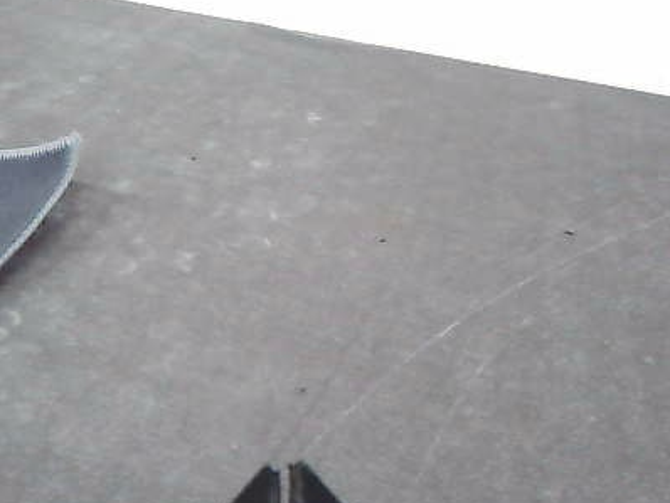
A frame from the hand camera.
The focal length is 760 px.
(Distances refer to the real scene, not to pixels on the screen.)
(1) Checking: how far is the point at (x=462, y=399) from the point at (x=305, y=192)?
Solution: ~18.0 cm
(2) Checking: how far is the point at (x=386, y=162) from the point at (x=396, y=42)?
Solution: ~24.9 cm
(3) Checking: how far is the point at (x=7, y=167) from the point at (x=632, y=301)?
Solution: ~33.4 cm
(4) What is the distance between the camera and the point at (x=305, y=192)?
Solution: ~44.8 cm
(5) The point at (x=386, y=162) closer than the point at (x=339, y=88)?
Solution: Yes
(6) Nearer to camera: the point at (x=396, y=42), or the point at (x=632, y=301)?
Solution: The point at (x=632, y=301)
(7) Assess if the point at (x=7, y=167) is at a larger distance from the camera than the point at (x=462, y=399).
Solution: Yes
